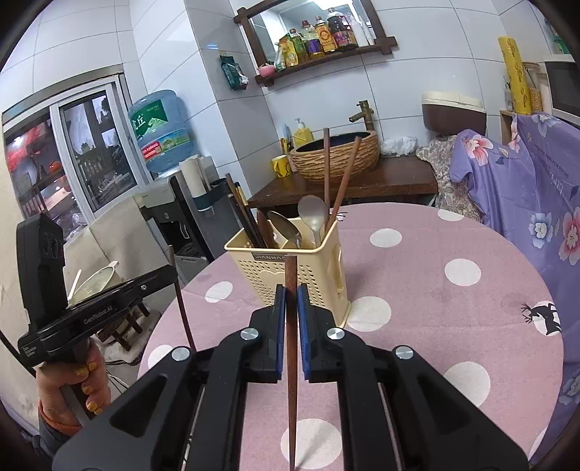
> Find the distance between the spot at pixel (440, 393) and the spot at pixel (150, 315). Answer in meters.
0.830
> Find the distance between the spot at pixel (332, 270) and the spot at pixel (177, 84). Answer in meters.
1.160
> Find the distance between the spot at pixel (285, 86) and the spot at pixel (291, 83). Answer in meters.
0.044
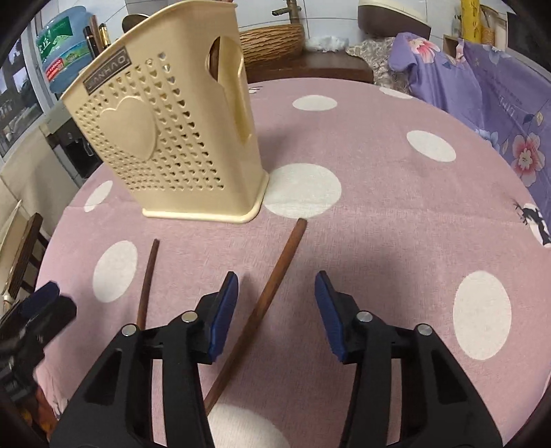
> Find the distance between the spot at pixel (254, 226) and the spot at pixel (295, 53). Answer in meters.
0.723
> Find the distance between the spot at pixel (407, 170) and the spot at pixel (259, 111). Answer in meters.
0.235
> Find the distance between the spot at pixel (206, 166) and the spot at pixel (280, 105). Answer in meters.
0.238
